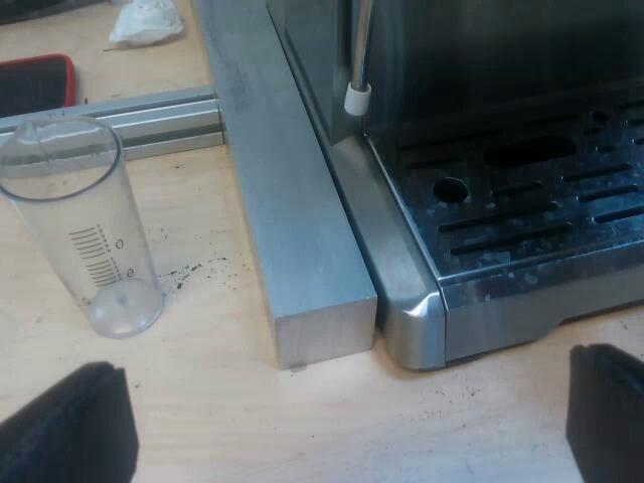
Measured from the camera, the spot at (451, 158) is 33.6 cm away.
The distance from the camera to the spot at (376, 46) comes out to 31.2 cm.
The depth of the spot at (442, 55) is 32.7 cm.
